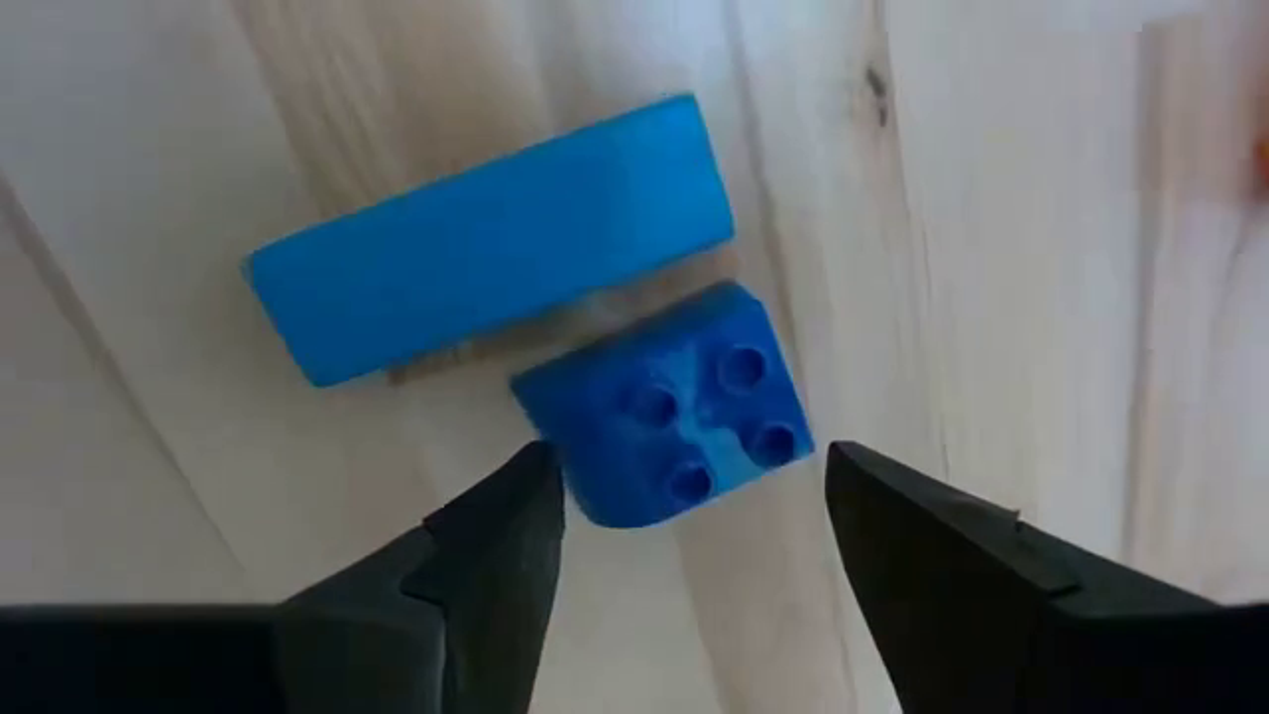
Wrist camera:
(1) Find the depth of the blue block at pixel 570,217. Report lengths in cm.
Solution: That's 10.1 centimeters.
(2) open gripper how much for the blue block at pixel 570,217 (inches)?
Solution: Around 0.9 inches across.
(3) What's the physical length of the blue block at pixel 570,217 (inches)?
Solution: Roughly 2.9 inches at its longest.
